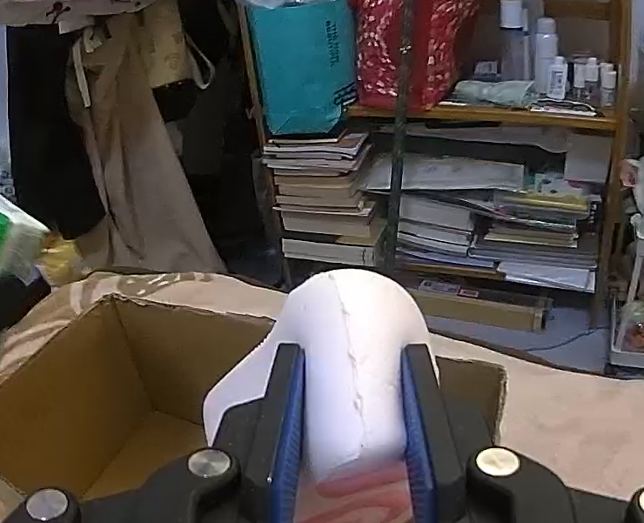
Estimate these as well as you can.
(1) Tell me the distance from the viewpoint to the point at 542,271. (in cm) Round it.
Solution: 96 cm
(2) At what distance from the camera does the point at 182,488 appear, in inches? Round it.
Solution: 3 in
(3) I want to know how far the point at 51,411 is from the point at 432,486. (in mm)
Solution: 277 mm
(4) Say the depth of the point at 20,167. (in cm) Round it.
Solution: 96 cm
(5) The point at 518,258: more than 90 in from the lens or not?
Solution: no
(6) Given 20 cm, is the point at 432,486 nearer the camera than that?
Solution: yes
